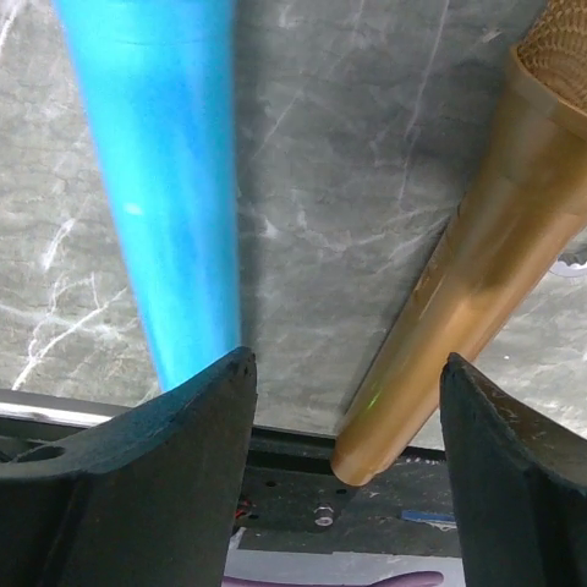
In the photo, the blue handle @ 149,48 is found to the left of the gripper.
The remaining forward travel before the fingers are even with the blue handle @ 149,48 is 0.033 m.
